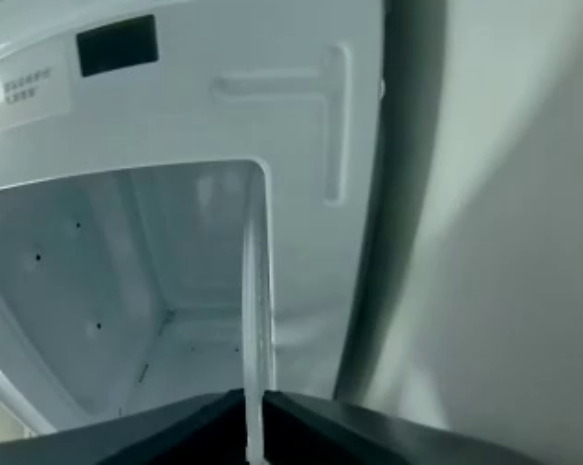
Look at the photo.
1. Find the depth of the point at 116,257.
0.299 m
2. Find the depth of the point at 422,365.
0.080 m
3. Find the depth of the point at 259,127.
0.066 m
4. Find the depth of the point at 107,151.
0.064 m
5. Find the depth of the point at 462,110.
0.061 m
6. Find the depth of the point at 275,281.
0.086 m
